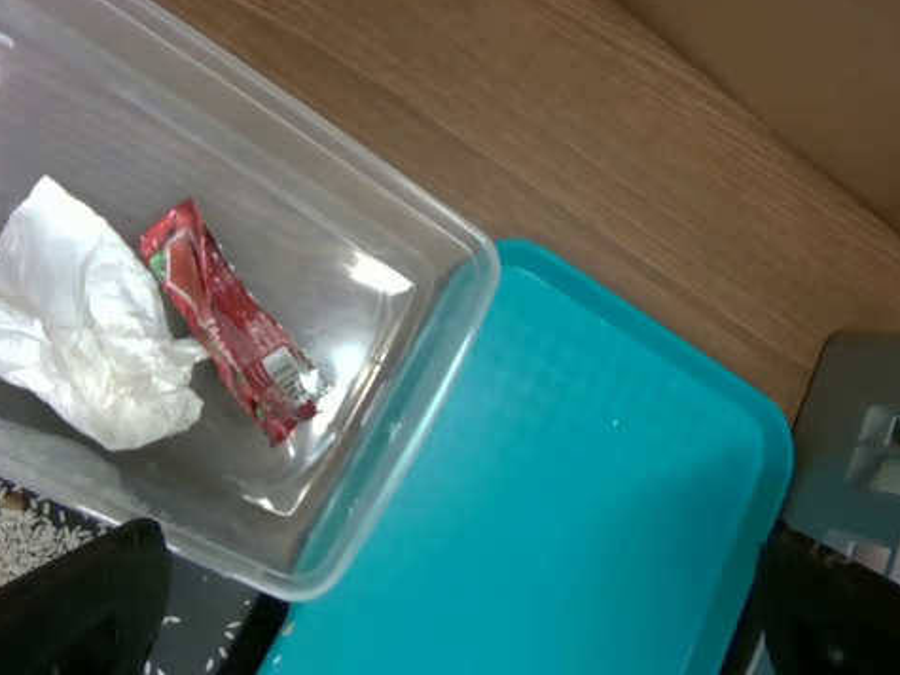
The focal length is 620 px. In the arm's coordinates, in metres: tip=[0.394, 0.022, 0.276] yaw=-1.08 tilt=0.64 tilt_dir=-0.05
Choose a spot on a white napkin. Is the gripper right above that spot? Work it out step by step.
White napkin: at (57, 323)
Where the gripper would land: (291, 431)
Error right in the picture ≈ -0.111 m
Error up in the picture ≈ 0.054 m
Picture right, in the arm's axes = (cos(yaw), sin(yaw)) = (cos(-1.08), sin(-1.08)) = (0.471, -0.882)
Picture up, in the arm's axes = (-sin(yaw), cos(yaw)) = (0.882, 0.471)
Move = error right * picture right + error up * picture up = -0.111 * (0.471, -0.882) + 0.054 * (0.882, 0.471) = (-0.005, 0.123) m
Goal = tip + move = (0.394, 0.022) + (-0.005, 0.123) = (0.389, 0.145) m
Distance to move = sqrt((-0.005)^2 + 0.123^2) = 0.123 m
Lined up (within 0.02 m)? 0.123 >= 0.02, so no
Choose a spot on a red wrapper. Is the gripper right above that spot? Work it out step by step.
Red wrapper: at (271, 380)
Where the gripper would land: (291, 431)
Error right in the picture ≈ -0.013 m
Error up in the picture ≈ 0.029 m
Picture right, in the arm's axes = (cos(yaw), sin(yaw)) = (cos(-1.08), sin(-1.08)) = (0.471, -0.882)
Picture up, in the arm's axes = (-sin(yaw), cos(yaw)) = (0.882, 0.471)
Move = error right * picture right + error up * picture up = -0.013 * (0.471, -0.882) + 0.029 * (0.882, 0.471) = (0.019, 0.025) m
Goal = tip + move = (0.394, 0.022) + (0.019, 0.025) = (0.413, 0.047) m
Distance to move = sqrt(0.019^2 + 0.025^2) = 0.031 m
Lined up (within 0.02 m)? 0.031 >= 0.02, so no
